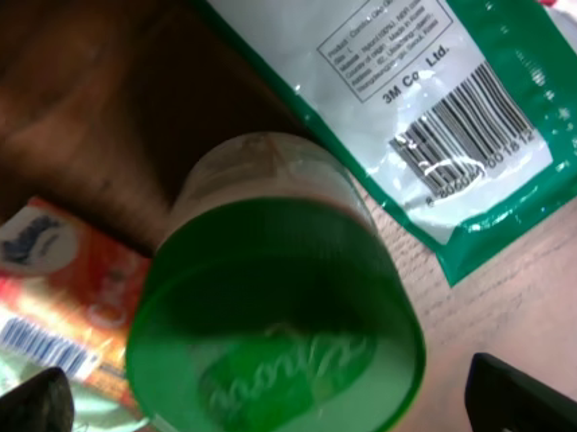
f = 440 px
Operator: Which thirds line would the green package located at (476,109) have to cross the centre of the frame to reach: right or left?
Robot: left
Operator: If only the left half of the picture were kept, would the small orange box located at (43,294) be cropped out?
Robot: no
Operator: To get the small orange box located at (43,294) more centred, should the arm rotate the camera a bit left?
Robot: yes
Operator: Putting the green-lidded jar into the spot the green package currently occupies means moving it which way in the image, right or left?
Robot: right
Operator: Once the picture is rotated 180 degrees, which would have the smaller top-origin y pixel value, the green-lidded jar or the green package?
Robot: the green-lidded jar
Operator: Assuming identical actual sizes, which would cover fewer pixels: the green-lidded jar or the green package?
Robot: the green package
